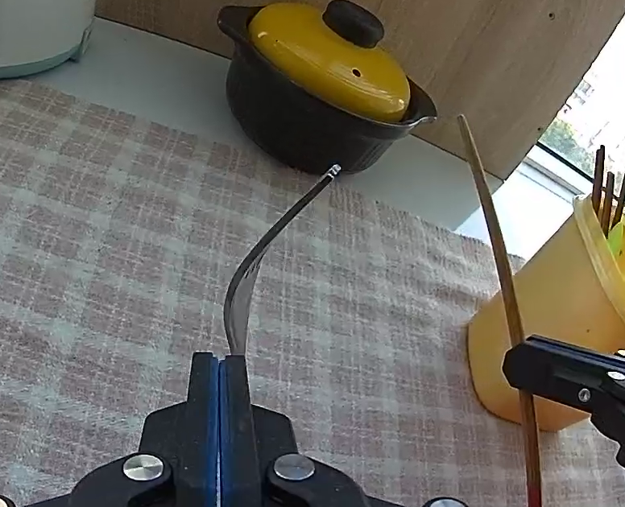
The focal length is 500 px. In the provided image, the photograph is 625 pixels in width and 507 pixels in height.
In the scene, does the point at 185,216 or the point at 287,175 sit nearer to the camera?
the point at 185,216

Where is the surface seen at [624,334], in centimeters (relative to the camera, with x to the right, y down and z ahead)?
(18.5, 4.6, 24.6)

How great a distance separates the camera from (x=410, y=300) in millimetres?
363

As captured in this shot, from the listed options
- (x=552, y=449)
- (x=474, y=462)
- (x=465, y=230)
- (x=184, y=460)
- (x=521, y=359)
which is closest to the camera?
(x=184, y=460)

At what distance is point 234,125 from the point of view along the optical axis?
40.0cm

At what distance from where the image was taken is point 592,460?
0.365 meters

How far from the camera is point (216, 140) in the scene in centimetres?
37.6

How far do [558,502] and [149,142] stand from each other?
1.359ft

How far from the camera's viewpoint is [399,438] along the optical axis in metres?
0.286

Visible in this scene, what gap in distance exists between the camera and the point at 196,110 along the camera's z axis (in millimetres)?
389

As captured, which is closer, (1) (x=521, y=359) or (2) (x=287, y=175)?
(1) (x=521, y=359)

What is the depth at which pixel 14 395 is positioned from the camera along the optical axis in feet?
0.628

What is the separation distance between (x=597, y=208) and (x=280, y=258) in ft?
0.698

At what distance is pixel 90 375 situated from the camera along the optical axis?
0.218 meters

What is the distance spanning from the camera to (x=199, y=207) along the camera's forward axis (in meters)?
0.320

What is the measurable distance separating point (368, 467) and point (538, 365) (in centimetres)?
12.9

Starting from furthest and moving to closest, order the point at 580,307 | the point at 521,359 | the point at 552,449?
the point at 552,449 → the point at 580,307 → the point at 521,359

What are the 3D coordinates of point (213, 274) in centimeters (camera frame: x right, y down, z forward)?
(-5.9, 1.3, 29.3)

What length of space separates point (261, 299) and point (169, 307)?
59mm

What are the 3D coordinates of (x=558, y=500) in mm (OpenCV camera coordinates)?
(200, 187, 318)

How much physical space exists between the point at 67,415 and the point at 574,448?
0.390 meters

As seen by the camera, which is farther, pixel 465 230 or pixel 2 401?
pixel 465 230

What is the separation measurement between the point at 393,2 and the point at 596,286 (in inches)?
13.00
